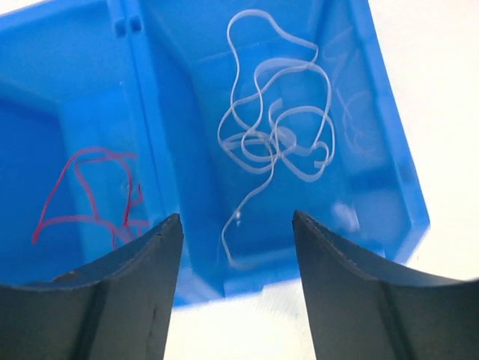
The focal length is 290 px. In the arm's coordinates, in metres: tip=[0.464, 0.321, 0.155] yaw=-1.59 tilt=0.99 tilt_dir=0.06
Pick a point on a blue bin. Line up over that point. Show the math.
Blue bin: at (144, 108)
Where the gripper would land: (256, 216)
Error right in the picture ≈ -0.063 m
Error up in the picture ≈ 0.070 m
Picture right, in the arm's axes = (cos(yaw), sin(yaw)) = (cos(-1.59), sin(-1.59)) = (-0.019, -1.000)
Picture up, in the arm's axes = (-sin(yaw), cos(yaw)) = (1.000, -0.019)
Move = error right × picture right + error up × picture up = -0.063 × (-0.019, -1.000) + 0.070 × (1.000, -0.019) = (0.071, 0.062) m
New position = tip + move = (0.464, 0.321) + (0.071, 0.062) = (0.535, 0.383) m
Distance to move = √(0.071² + 0.062²) = 0.094 m
Lined up already (within 0.02 m)? 0.094 ≥ 0.02, so no
